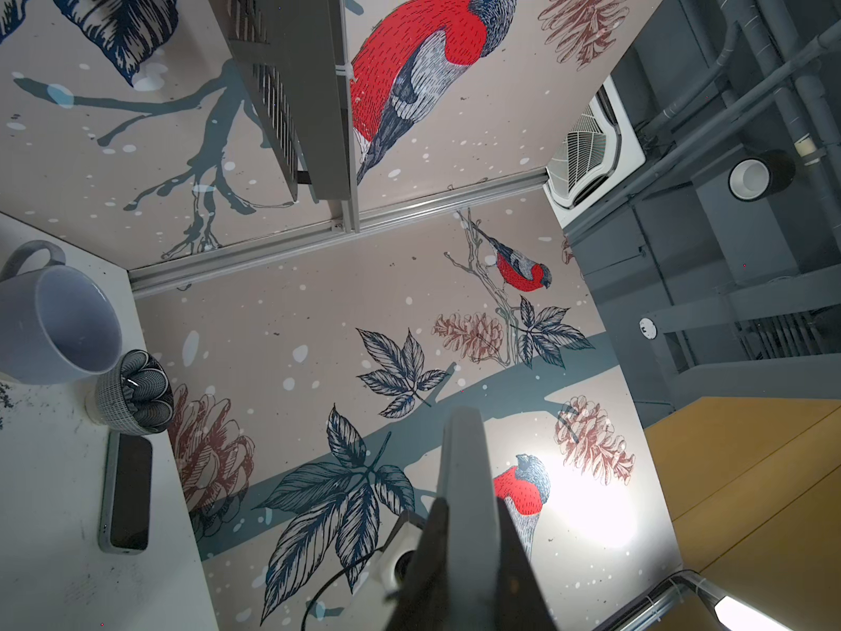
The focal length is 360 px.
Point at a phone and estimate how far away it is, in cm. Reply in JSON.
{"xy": [129, 452], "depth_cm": 49.8}
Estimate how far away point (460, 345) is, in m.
0.82
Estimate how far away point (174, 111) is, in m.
0.42
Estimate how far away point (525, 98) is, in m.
0.66
